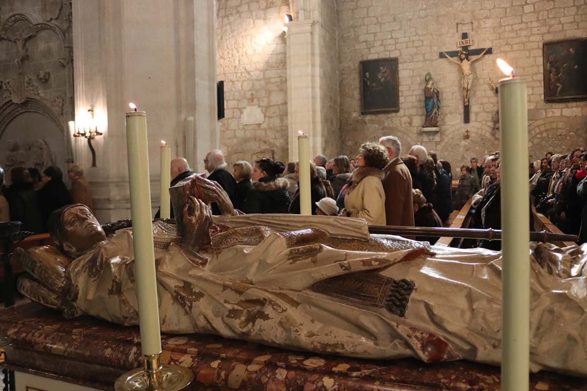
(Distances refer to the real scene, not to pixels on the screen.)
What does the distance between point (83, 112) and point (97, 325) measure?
16.0 ft

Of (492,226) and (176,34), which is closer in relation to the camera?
(492,226)

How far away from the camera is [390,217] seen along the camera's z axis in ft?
12.1

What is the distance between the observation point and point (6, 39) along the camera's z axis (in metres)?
7.33

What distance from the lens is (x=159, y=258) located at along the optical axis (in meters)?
1.78

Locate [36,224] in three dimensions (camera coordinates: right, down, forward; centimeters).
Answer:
(-278, 31, 520)

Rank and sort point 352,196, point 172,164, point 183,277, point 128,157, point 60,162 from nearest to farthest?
point 128,157
point 183,277
point 352,196
point 172,164
point 60,162

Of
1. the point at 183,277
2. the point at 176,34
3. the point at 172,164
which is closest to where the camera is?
the point at 183,277

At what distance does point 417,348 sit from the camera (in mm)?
1351

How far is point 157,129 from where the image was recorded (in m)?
5.84

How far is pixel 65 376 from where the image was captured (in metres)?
1.72

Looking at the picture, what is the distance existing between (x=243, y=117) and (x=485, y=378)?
12605 mm

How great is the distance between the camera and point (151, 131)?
5.80m

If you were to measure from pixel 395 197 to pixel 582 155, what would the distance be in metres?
2.74

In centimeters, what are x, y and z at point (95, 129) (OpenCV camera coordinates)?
(-247, -82, 597)

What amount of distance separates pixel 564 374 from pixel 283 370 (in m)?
0.76

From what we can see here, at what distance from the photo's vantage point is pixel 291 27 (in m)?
12.1

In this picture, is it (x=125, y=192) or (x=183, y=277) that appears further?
(x=125, y=192)

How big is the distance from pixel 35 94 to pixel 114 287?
6.46 m

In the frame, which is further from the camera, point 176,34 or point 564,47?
point 564,47

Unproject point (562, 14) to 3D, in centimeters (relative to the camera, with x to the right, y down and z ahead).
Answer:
(679, -458, 1209)

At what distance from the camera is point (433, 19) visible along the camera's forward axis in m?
13.0

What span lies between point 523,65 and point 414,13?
3169 mm
